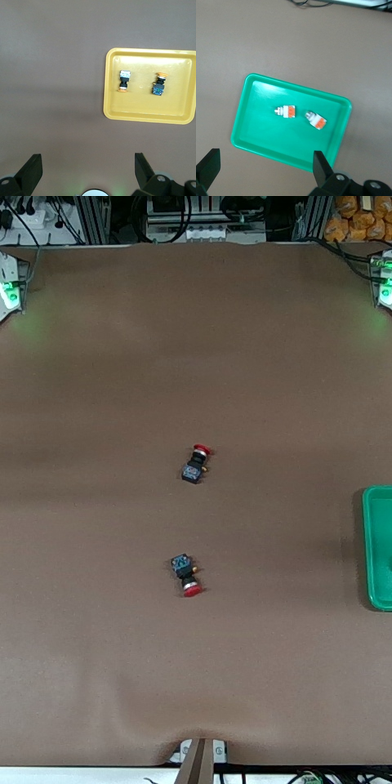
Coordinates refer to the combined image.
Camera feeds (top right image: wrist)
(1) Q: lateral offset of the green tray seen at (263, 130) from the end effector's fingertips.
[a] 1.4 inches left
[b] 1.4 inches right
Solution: [a] 1.4 inches left
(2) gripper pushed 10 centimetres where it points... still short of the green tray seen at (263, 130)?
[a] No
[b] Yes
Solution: [b] Yes
